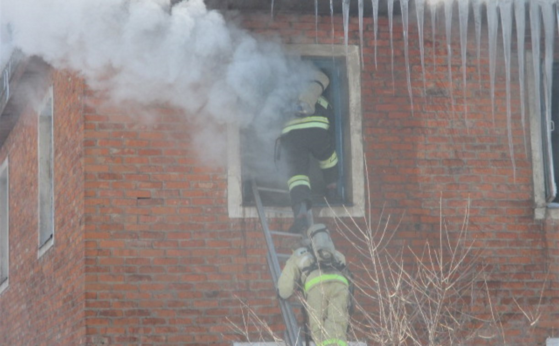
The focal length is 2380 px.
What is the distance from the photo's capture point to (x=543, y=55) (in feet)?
68.3

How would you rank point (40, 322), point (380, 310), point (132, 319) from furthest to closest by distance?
1. point (40, 322)
2. point (132, 319)
3. point (380, 310)

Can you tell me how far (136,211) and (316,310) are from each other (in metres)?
2.98

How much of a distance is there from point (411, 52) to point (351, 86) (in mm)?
701

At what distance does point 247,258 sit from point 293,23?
7.24 ft

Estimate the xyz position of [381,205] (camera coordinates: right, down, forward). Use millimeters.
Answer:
(844, 267, 19719)

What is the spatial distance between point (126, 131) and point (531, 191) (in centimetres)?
358

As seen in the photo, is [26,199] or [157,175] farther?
[26,199]

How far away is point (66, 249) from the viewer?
66.3ft

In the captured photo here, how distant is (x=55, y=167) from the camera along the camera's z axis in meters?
21.4

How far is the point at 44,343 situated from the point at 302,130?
482 centimetres

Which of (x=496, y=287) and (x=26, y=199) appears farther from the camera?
(x=26, y=199)

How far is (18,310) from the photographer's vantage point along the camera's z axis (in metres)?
25.4

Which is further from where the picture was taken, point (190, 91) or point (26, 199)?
point (26, 199)

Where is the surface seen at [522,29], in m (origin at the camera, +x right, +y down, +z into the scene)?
(2.03, -1.19, 19.86)

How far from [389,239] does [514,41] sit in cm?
238

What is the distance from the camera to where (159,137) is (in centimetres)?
1919

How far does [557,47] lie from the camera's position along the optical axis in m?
20.9

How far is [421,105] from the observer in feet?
66.1

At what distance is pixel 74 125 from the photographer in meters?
19.8

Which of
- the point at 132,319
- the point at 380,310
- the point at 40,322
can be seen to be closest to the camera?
the point at 380,310

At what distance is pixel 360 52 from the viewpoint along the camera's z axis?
2017 cm

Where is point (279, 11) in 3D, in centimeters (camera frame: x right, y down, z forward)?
(0, -135, 2002)
